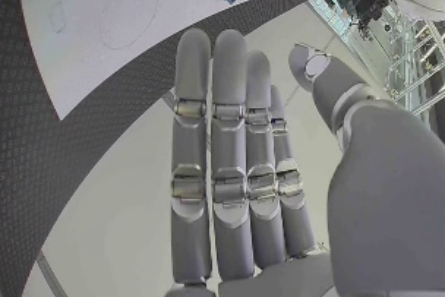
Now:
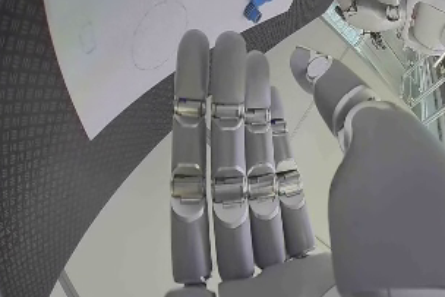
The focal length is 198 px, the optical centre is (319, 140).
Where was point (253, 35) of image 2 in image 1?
[232, 17]
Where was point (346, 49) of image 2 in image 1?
[332, 37]
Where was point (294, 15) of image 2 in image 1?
out of view
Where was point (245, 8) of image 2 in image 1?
out of view
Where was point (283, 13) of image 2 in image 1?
out of view
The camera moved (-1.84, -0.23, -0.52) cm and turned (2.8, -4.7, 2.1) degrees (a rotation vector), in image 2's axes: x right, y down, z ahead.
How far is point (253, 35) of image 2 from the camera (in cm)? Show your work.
Match in image 1: (232, 17)
Lens distortion: too large to triangulate
Depth ≈ 36.4 cm
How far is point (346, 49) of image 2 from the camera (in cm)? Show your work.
Match in image 1: (332, 37)
Lens distortion: too large to triangulate
Depth ≈ 141.6 cm
